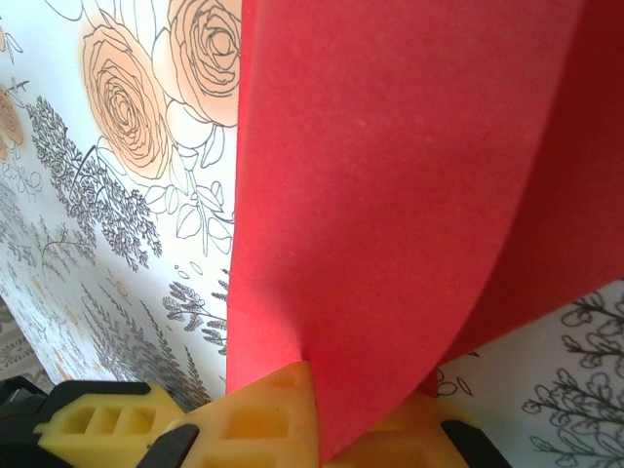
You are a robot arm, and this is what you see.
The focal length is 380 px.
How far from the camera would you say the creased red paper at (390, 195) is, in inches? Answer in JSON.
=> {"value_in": 2.1}
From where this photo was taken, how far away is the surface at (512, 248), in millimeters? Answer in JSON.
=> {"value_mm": 47}
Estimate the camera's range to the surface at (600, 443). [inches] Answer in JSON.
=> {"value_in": 2.2}
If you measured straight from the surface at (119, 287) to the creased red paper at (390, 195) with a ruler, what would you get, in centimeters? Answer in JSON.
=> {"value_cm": 14.8}
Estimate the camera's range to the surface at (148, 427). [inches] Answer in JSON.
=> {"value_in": 5.8}
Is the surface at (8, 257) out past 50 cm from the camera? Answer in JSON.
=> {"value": false}
